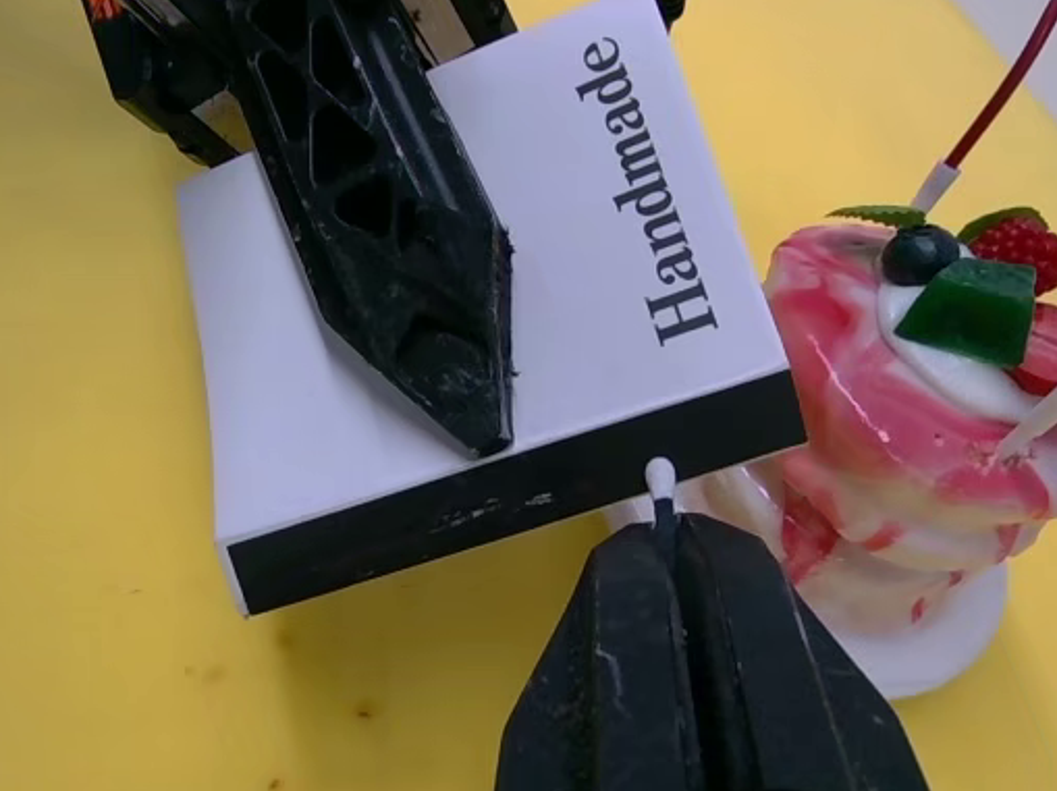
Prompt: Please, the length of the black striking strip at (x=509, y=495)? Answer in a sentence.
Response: Measured along its longest side, the black striking strip at (x=509, y=495) is about 78 millimetres.

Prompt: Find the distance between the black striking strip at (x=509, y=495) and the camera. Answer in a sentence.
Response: Along the camera's viewing axis, the black striking strip at (x=509, y=495) is 107 millimetres out.

